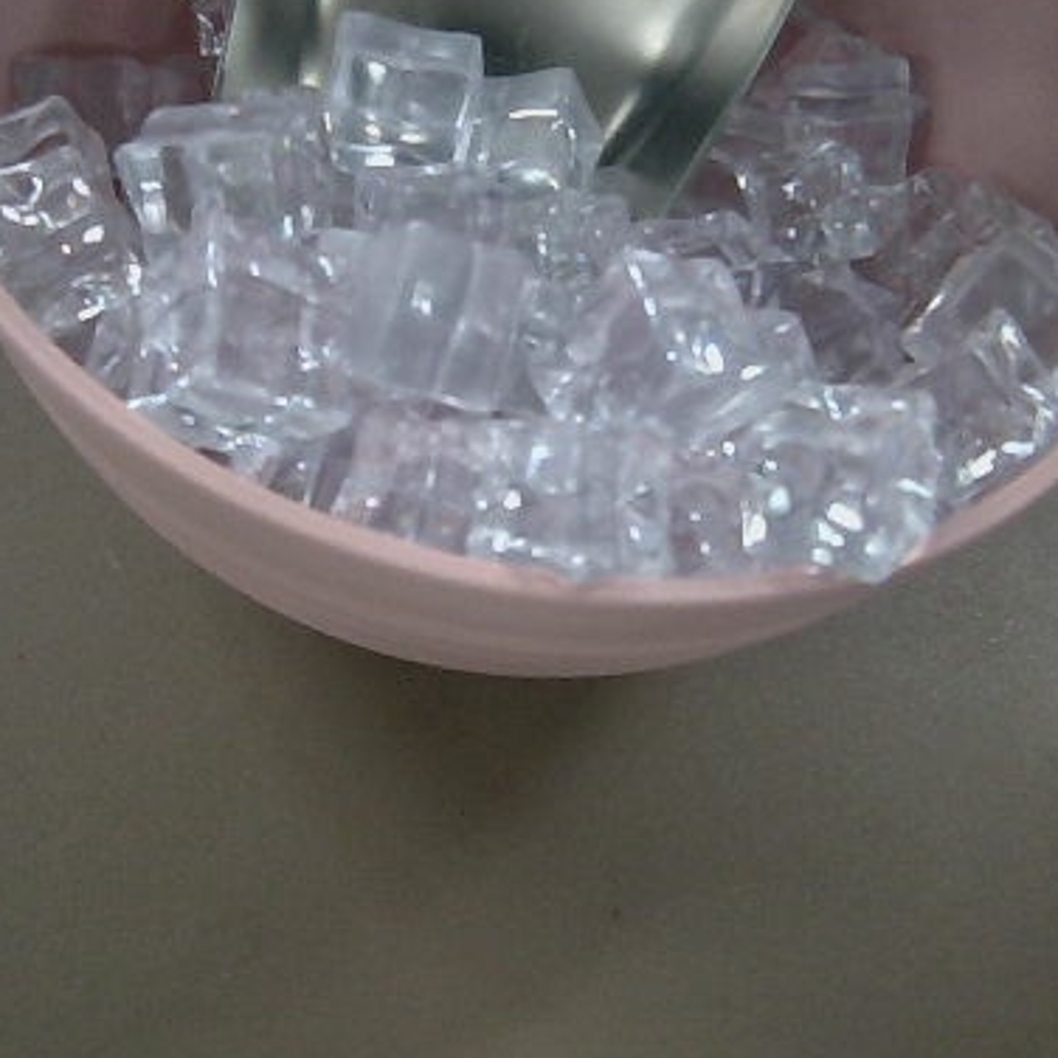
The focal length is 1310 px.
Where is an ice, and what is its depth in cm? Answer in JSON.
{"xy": [406, 83], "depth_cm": 23.9}
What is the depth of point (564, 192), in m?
0.234
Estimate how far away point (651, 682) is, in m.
0.269
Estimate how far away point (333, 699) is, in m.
0.258
